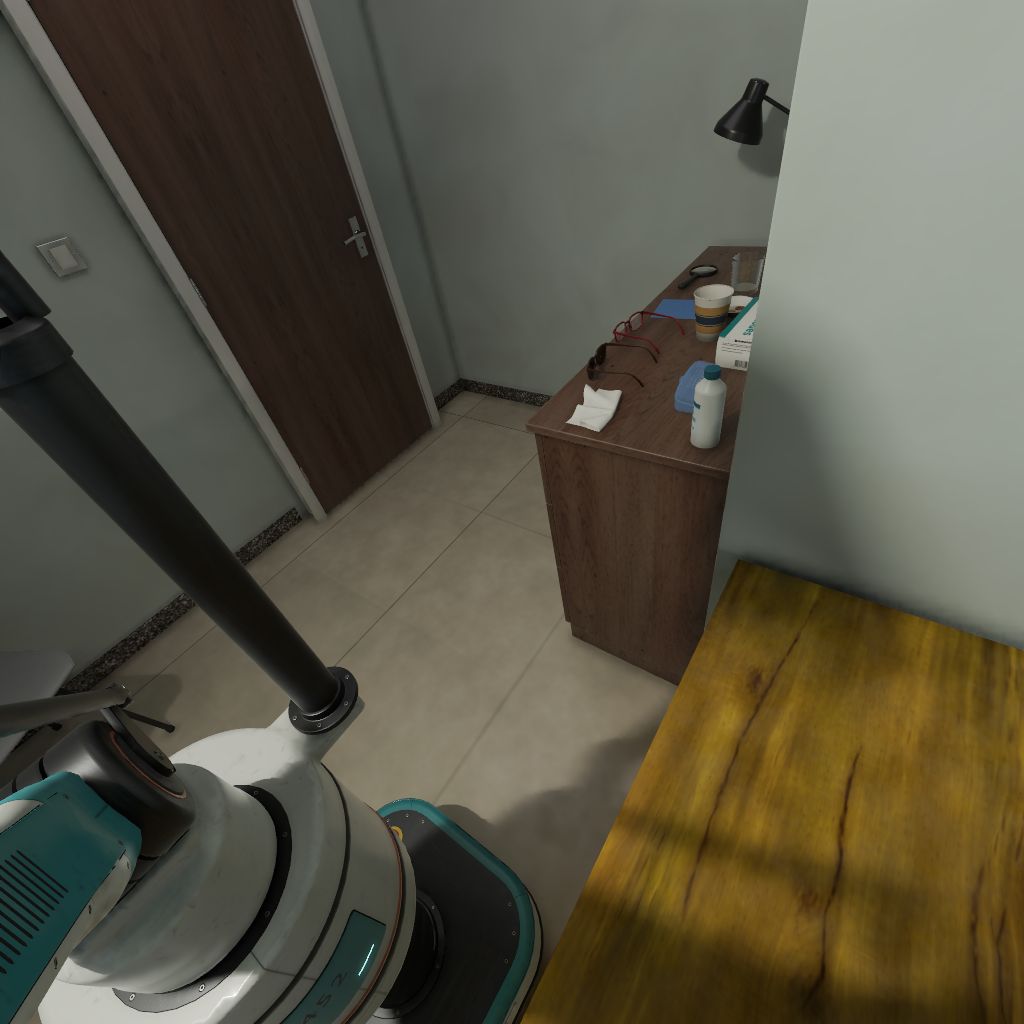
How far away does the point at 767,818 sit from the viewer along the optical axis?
1.899ft

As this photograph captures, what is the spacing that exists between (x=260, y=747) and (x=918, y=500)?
2.913 feet

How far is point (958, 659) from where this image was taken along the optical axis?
2.207 ft

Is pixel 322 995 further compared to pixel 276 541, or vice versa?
pixel 276 541

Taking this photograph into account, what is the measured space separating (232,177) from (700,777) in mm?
2142

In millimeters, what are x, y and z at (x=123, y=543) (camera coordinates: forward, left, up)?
(1799, 1420, -115)

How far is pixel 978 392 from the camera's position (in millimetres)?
529

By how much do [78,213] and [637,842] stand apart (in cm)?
210.6

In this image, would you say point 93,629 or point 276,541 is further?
point 276,541

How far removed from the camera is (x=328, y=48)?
187.7 centimetres

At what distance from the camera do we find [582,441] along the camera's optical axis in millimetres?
1035

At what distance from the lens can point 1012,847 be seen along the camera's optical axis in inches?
20.63

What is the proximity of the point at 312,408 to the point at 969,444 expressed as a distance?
7.019 ft

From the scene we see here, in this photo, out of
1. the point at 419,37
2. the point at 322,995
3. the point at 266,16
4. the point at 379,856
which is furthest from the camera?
the point at 419,37

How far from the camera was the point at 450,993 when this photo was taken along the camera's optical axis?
921 millimetres

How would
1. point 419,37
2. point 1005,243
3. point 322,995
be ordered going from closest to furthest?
point 1005,243, point 322,995, point 419,37

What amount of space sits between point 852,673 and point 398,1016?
3.297ft

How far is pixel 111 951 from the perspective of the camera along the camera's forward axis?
1.251ft

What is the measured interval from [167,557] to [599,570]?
1056mm

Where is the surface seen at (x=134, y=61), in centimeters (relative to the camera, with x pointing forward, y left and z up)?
(138.4, 106.2, 126.7)

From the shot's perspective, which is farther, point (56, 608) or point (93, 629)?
point (93, 629)

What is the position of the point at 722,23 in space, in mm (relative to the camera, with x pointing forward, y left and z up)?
(1394, -596, 1383)

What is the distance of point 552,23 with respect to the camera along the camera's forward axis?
1.619 m
